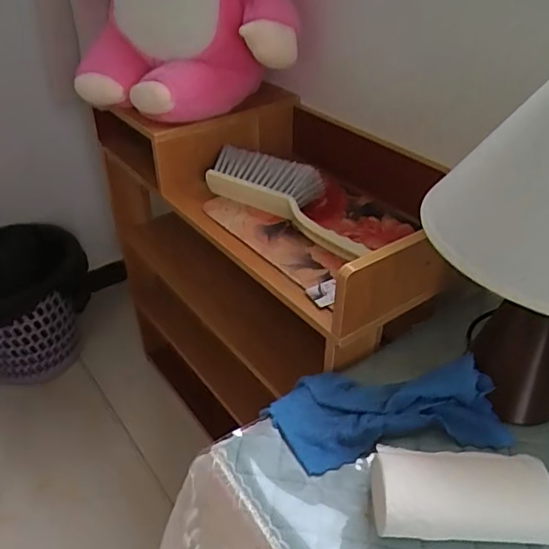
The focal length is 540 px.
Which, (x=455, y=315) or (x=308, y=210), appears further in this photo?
(x=308, y=210)

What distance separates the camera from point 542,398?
1.614 ft

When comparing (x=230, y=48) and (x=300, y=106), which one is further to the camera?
(x=300, y=106)

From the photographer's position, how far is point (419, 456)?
415 mm

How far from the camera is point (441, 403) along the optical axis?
19.22 inches

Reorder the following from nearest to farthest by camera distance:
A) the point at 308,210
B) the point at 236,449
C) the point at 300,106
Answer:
the point at 236,449 < the point at 308,210 < the point at 300,106

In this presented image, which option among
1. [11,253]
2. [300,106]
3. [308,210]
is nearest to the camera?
[308,210]

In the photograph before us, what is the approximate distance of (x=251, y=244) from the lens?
644mm

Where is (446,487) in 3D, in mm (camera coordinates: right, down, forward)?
(124, 154, 388)

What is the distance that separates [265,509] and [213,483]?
52 mm

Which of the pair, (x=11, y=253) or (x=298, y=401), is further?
(x=11, y=253)

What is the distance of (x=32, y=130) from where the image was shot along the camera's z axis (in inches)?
47.51

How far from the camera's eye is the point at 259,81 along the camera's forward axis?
82.6 cm

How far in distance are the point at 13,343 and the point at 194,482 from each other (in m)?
0.766

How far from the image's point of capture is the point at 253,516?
422mm

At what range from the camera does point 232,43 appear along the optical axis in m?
0.715

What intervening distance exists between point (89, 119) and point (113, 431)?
2.122ft

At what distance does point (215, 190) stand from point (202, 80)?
145 mm

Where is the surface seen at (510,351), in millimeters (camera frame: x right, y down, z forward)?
(209, 68, 477)

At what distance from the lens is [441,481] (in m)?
0.392

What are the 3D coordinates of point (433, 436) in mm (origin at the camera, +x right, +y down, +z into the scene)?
(140, 143, 474)

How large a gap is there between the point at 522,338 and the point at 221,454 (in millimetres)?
280
